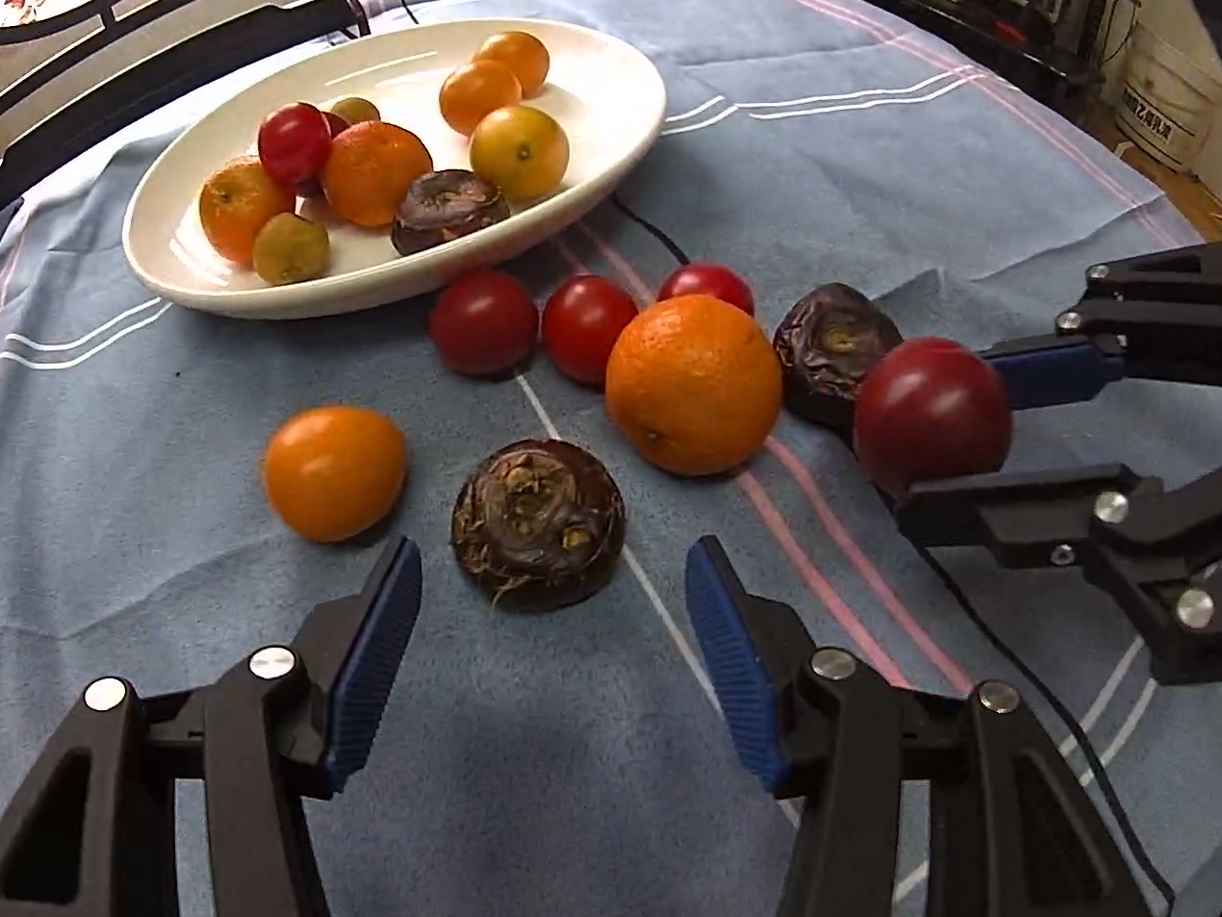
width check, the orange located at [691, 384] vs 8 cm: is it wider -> No
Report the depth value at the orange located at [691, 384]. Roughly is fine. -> 13 cm
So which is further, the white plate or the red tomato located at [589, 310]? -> The white plate
